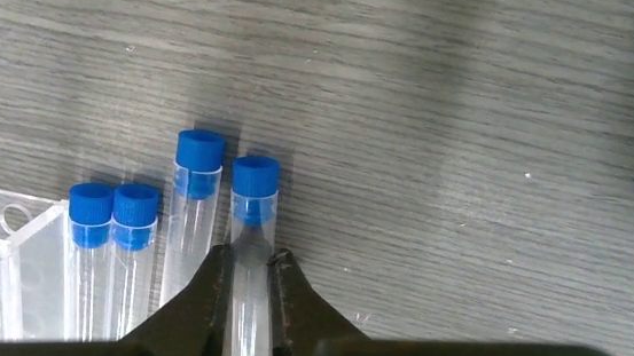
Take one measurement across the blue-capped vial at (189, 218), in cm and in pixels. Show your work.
Actual size ≈ 1.4 cm
Endpoints: (167, 216), (215, 222)
Apparent size = √((215 - 167)² + (222 - 216)²) = 48 px
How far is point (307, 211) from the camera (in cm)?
14.5
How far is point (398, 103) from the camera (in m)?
0.130
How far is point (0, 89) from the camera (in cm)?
14.4
